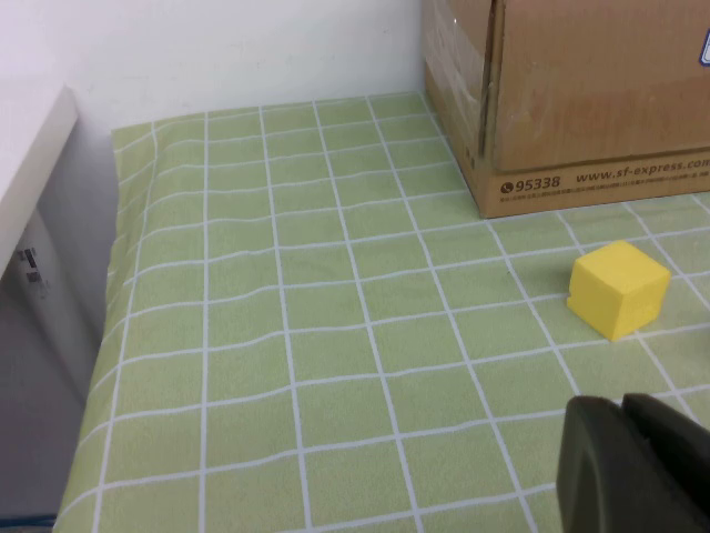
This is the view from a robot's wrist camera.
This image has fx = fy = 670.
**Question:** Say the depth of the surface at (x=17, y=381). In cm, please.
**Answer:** Its depth is about 80.4cm.

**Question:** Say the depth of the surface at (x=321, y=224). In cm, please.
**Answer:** Its depth is about 47.7cm.

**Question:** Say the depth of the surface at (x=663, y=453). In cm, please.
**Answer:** Its depth is about 9.3cm.

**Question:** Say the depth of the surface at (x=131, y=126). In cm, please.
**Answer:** Its depth is about 62.7cm.

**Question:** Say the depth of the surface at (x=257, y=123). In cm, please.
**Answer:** Its depth is about 59.8cm.

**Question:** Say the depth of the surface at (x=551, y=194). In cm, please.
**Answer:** Its depth is about 46.1cm.

